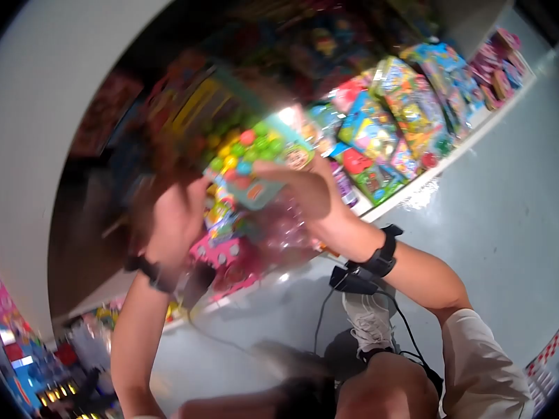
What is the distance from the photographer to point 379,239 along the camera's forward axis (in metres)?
0.230

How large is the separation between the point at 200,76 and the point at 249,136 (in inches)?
3.79

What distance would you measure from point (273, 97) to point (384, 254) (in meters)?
0.231

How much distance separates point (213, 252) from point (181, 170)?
268mm

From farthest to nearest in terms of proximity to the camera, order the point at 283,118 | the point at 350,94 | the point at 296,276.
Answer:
the point at 296,276
the point at 350,94
the point at 283,118

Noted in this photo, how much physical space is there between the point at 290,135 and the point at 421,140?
247mm

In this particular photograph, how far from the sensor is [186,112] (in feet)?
0.722

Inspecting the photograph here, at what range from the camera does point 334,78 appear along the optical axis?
0.299 meters

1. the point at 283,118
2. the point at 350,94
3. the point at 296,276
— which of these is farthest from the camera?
the point at 296,276

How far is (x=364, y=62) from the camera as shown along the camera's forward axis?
0.942ft

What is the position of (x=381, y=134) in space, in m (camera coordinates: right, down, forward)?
(0.175, -0.129, 0.323)

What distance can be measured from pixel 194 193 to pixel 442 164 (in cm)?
43.5

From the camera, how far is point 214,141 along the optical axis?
229 mm

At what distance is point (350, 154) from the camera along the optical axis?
0.342 m

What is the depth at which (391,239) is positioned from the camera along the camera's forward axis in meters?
0.235

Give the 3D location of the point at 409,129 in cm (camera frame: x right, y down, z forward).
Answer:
(21.7, -13.3, 29.3)

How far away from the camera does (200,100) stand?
21.5 centimetres

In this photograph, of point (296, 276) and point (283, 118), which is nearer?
point (283, 118)

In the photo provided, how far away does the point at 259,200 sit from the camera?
28.3 centimetres

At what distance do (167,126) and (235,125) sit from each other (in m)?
0.092

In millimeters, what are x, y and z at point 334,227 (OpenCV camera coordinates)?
(60, 20, 231)
